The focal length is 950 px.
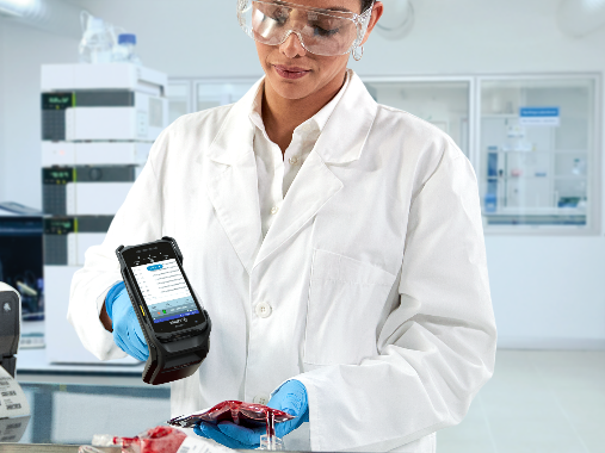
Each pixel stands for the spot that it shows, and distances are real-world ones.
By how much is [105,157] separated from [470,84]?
411 cm

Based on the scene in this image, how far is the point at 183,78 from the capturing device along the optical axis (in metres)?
7.65

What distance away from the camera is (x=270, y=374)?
4.63 ft

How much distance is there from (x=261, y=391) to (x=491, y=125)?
6461 mm

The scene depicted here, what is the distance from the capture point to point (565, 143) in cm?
758

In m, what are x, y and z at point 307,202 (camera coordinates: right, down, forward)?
(0.01, -0.04, 1.43)

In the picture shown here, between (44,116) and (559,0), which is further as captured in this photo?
(559,0)

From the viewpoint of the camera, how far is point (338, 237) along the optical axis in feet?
4.60

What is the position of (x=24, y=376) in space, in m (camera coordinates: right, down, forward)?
(-0.59, 0.32, 1.96)

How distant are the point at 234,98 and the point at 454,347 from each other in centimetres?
639

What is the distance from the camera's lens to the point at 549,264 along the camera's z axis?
750cm

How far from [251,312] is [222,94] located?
6.41 metres

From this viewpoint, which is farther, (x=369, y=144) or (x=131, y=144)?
(x=131, y=144)

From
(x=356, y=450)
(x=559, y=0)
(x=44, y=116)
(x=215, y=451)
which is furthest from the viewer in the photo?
(x=559, y=0)

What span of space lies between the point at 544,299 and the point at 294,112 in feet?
20.7

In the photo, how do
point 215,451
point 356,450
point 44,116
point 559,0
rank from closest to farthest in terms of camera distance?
point 215,451 → point 356,450 → point 44,116 → point 559,0

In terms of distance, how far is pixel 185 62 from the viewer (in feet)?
25.1

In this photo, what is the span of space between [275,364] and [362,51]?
1.56ft

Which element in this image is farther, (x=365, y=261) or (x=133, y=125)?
(x=133, y=125)

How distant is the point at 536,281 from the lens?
750cm

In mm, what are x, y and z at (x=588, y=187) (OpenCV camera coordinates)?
(2159, -291, 7532)

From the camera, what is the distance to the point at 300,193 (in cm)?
144

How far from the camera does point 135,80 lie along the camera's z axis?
4.17 meters
